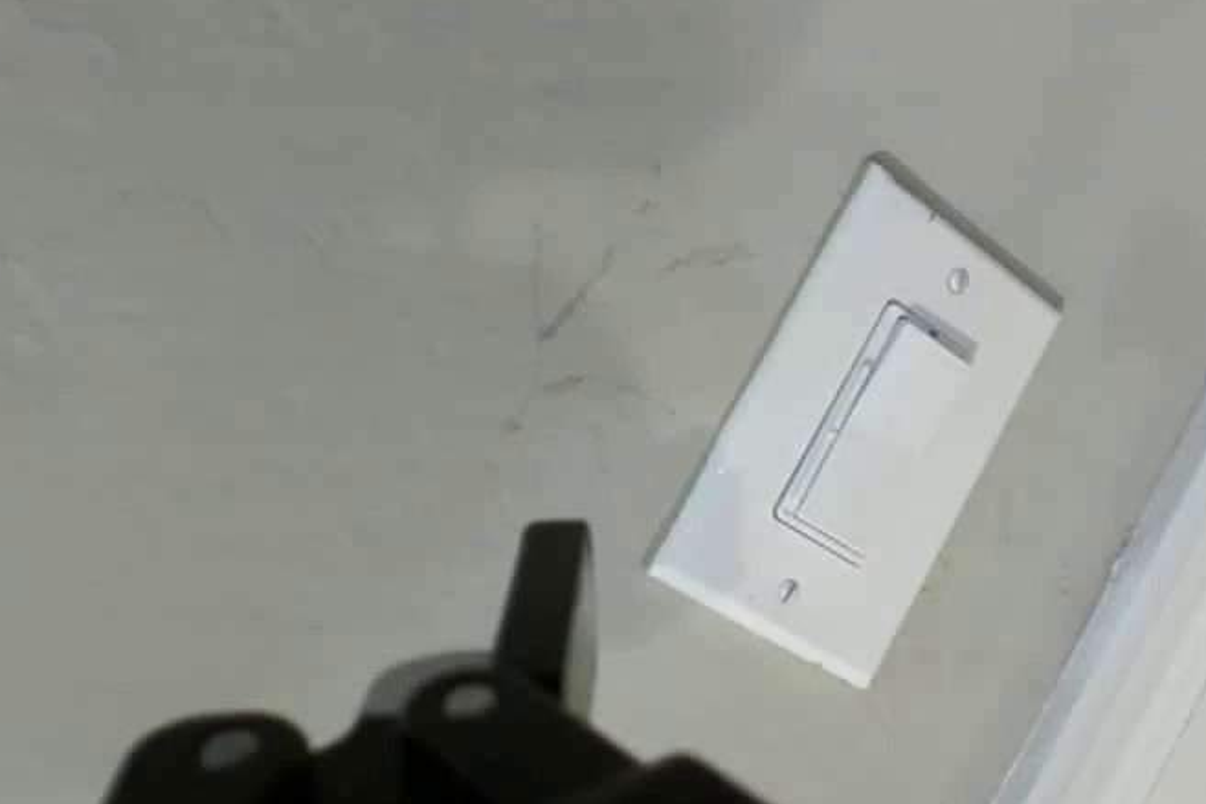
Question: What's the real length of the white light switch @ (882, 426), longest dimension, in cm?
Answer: ~12.5 cm

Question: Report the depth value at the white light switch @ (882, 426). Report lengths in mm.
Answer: ~360 mm

